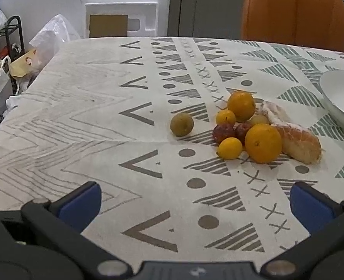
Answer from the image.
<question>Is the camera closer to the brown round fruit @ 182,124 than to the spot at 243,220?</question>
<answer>No</answer>
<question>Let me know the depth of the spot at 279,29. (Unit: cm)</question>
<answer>It's 83.0 cm away.</answer>
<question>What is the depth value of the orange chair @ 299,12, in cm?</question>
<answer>84.2 cm from the camera.</answer>
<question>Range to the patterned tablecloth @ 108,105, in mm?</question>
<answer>376 mm from the camera.</answer>
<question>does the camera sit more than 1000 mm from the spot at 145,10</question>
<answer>Yes</answer>
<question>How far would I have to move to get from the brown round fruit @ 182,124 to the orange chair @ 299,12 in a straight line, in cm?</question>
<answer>Roughly 77.9 cm.</answer>
